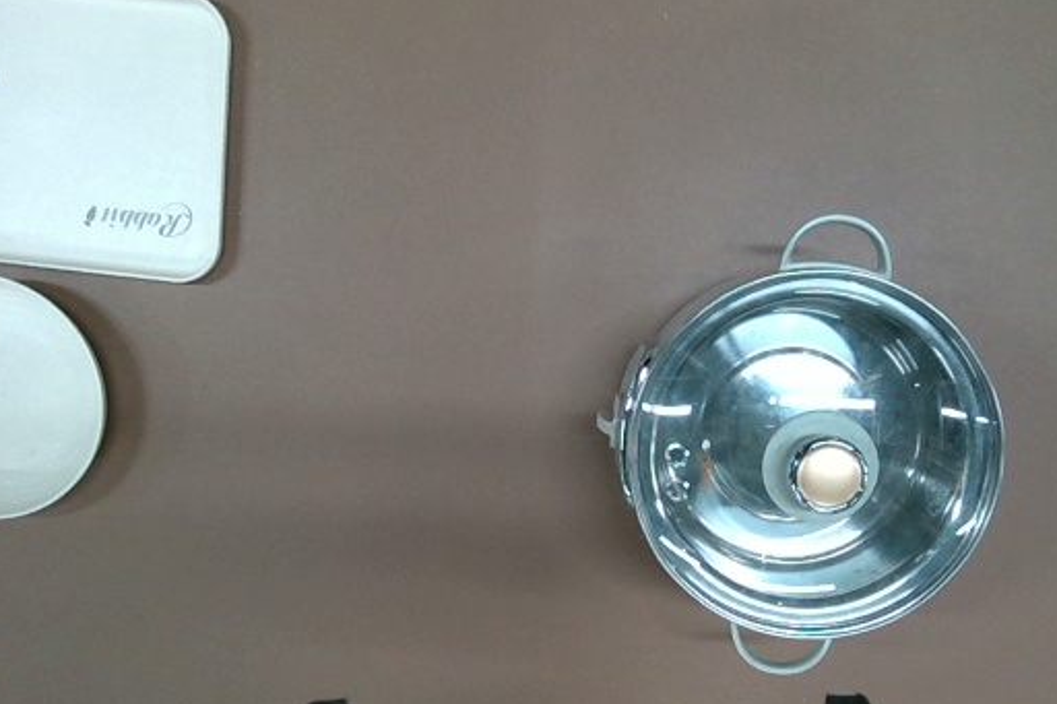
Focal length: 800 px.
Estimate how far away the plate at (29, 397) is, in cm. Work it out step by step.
Physical size ≈ 17.3 cm
Edges: (42, 296), (42, 508)
Apparent size = 508 - 296 = 212 px
Distance = focal length * physical size / apparent size = 800 * 17.3 / 212 = 65.3 cm
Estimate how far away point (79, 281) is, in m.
0.65
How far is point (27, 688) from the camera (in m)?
0.69
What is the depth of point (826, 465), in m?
0.47
